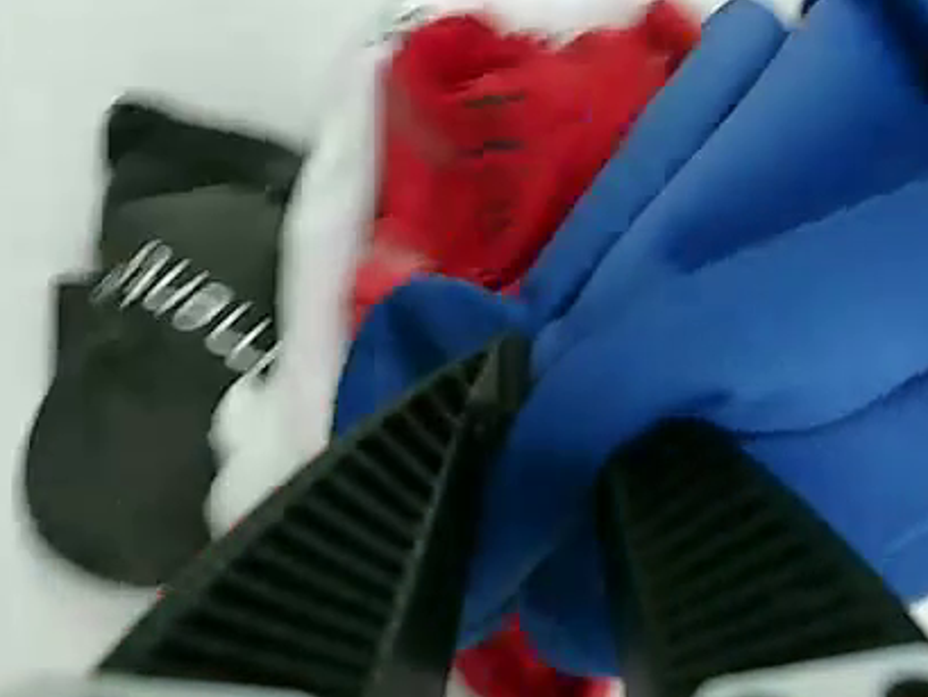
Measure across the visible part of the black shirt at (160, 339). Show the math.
Actual span ≈ 15.2 cm
Edge pixels: (93, 576), (221, 129)
Span in pixels = √((221 − 93)² + (576 − 129)²) = 465 px
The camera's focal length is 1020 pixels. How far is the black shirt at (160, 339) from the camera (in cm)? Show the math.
Depth = focal length × actual span ÷ span in pixels = 1020 × 15.2 ÷ 465 = 33.3 cm
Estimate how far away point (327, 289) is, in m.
0.298
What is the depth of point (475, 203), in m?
0.283
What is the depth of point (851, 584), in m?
0.091
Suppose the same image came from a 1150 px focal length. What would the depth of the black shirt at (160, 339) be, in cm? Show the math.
Depth = focal length × actual span ÷ span in pixels = 1150 × 15.2 ÷ 465 = 37.6 cm
